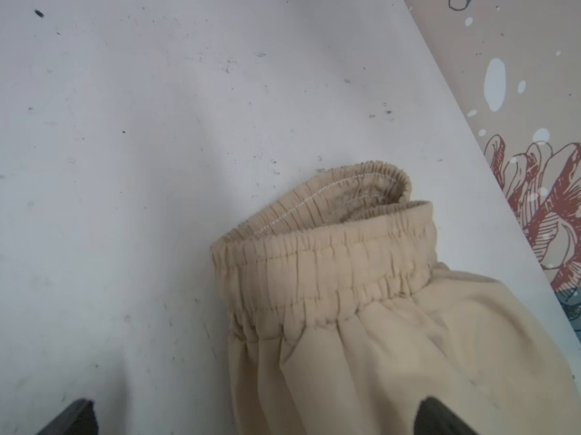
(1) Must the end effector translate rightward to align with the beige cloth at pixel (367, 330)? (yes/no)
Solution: Yes
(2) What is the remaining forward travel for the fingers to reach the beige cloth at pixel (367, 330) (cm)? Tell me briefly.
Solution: About 4.0 cm.
